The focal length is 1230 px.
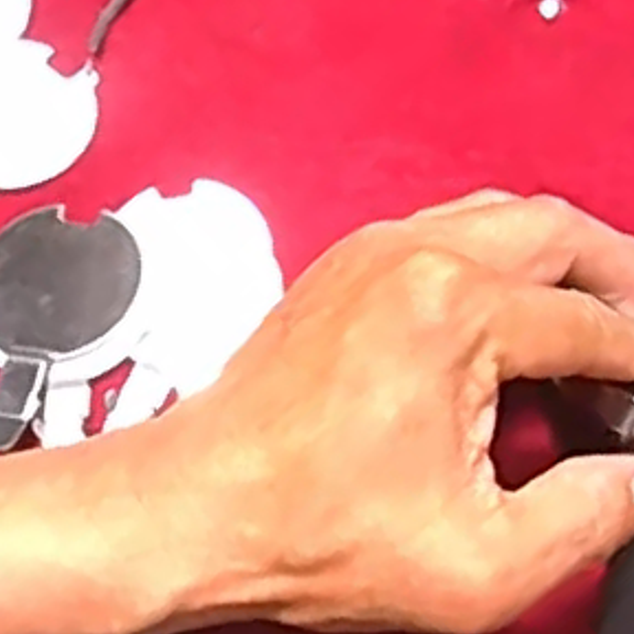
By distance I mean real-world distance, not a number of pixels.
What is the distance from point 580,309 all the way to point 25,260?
0.191m

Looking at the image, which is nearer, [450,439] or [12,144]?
[450,439]

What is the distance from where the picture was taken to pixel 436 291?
0.948ft

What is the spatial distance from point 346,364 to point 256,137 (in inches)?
6.05

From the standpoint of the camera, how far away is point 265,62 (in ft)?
1.424

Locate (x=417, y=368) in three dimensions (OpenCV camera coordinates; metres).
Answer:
(0.023, 0.012, 0.286)

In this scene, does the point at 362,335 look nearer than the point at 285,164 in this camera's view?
Yes

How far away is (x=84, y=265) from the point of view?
1.329 ft

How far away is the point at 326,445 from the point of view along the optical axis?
0.287 m

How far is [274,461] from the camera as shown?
0.294 metres

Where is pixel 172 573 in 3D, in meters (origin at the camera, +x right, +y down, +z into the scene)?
(-0.034, 0.060, 0.297)

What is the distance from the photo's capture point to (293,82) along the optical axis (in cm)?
43.1

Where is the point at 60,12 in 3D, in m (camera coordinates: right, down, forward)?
(-0.091, -0.109, 0.446)

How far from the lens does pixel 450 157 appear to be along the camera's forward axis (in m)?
0.422

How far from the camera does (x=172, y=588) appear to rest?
29.7 cm

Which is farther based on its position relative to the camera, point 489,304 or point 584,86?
point 584,86

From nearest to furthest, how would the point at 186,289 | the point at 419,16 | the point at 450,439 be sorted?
the point at 450,439 → the point at 186,289 → the point at 419,16

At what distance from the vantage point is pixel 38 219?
1.361 feet

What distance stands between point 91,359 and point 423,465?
145 mm

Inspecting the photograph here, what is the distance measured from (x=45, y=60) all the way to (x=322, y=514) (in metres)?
0.227

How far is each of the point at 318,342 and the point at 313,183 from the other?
0.419 ft

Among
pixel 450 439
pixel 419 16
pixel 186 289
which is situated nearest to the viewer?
pixel 450 439

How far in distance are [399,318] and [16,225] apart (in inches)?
6.88
